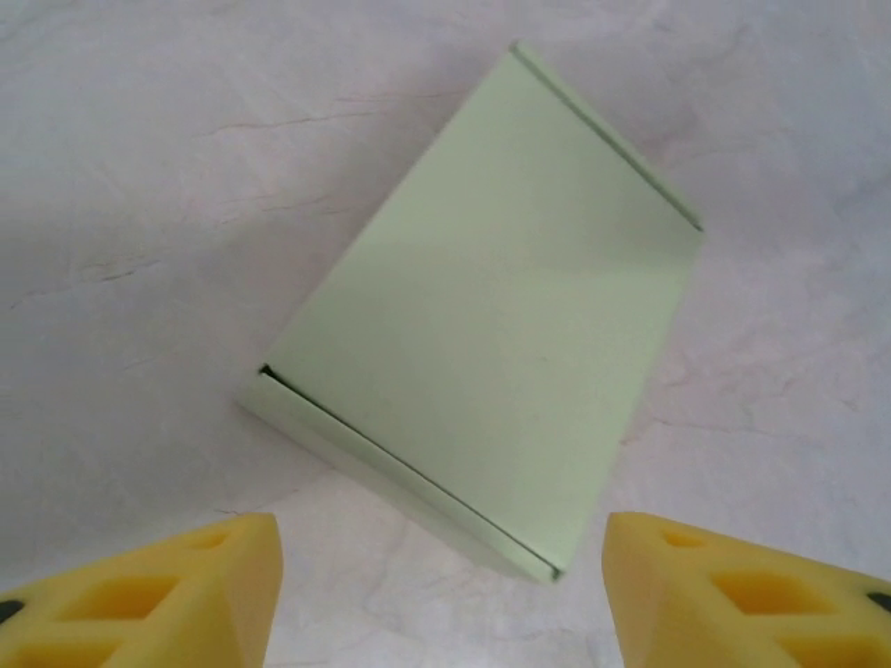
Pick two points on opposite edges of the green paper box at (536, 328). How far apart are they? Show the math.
Actual span ≈ 10.2 cm
Edge pixels: (373, 219), (638, 396)
Span in the image = √((638 - 373)² + (396 - 219)²) = 319 px
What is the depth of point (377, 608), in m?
0.171
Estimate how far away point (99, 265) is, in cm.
16.1
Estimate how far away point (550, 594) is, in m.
0.196
